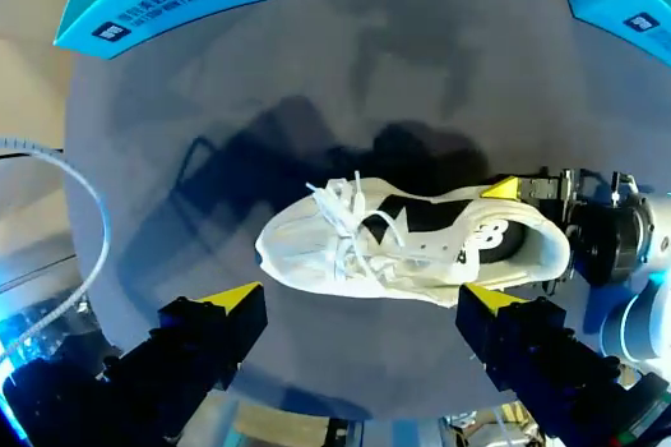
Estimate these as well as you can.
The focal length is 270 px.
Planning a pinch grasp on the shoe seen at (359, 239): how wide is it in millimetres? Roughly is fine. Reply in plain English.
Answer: 86 millimetres or so.
